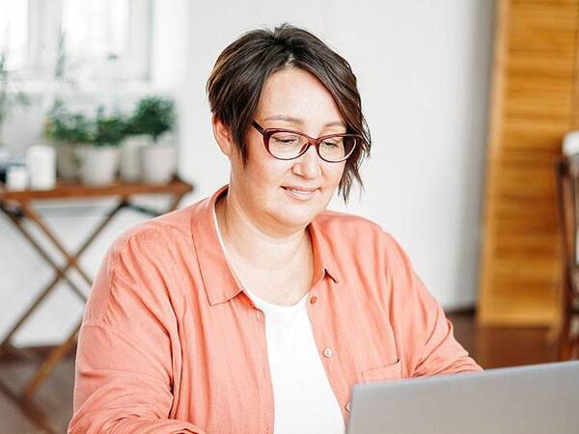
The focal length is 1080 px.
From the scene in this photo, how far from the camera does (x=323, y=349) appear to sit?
196cm

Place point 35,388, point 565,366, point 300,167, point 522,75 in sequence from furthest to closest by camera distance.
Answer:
point 522,75 → point 35,388 → point 300,167 → point 565,366

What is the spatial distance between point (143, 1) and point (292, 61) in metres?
2.82

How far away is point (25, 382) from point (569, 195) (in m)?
2.16

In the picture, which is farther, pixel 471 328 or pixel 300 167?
pixel 471 328

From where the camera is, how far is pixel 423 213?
16.3ft

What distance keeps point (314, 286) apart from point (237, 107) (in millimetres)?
371

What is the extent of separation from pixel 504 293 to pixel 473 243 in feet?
1.00

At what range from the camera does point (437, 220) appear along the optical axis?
5023mm

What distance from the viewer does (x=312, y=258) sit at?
6.86 feet

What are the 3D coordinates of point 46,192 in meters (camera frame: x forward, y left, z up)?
(3.97, 0.89, 0.09)

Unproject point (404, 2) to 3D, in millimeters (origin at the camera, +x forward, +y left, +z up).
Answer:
(4672, -499, 929)

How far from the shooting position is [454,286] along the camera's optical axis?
514cm

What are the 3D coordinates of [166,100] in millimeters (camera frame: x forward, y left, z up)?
(4379, 499, 472)

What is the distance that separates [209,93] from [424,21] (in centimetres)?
292

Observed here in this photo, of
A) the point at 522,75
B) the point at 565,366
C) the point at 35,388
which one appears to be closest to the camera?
the point at 565,366

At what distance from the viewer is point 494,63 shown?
4.75 meters

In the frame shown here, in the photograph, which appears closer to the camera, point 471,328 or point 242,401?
point 242,401

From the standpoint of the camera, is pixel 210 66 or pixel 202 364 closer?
pixel 202 364

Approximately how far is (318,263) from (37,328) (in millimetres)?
2638

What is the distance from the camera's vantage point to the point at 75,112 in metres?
4.35

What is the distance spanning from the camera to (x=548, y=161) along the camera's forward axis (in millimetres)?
4848

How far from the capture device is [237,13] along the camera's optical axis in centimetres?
434
